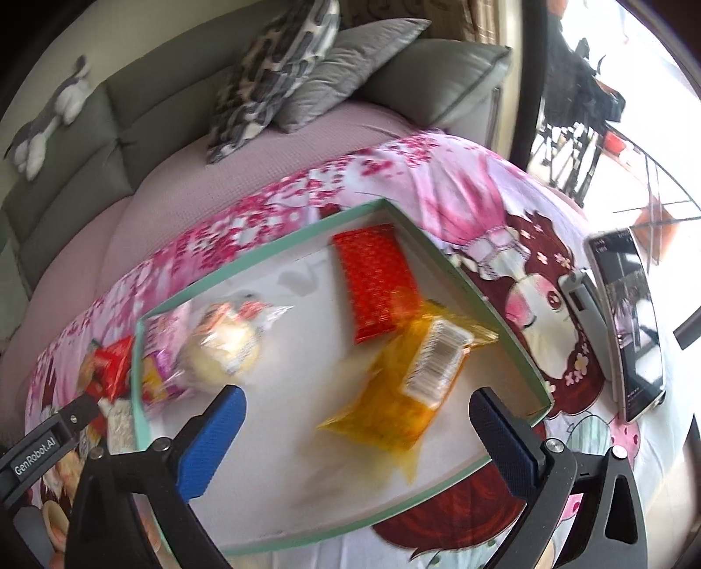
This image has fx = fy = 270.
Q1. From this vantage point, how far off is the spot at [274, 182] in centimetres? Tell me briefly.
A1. It's 35.8 centimetres away.

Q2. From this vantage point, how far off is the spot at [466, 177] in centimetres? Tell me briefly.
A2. It's 29.1 centimetres away.

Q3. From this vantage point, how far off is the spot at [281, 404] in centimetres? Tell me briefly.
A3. It's 18.5 centimetres away.

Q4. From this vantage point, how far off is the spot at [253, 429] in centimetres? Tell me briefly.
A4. It's 17.7 centimetres away.

